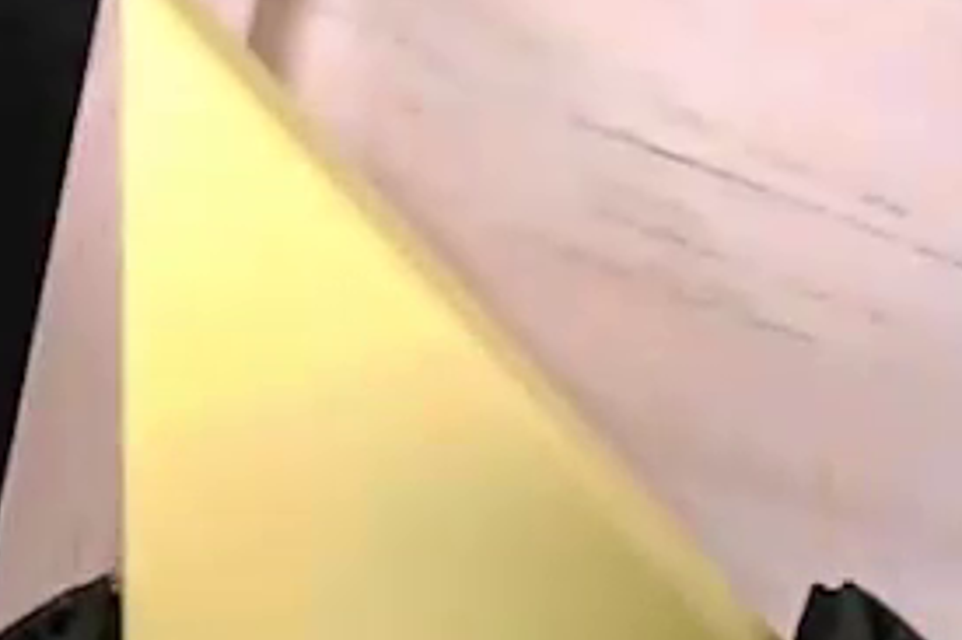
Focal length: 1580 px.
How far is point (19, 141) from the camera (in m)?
0.122
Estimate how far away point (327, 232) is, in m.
0.105
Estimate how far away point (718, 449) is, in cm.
13.2
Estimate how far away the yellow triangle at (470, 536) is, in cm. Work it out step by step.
True span ≈ 4.0 cm
Endpoints: (119, 542), (679, 534)
Span in the image = sqrt((679 - 119)^2 + (542 - 534)^2) = 560 px
Depth = focal length * true span / span in the image = 1580 * 4.0 / 560 = 11.3 cm
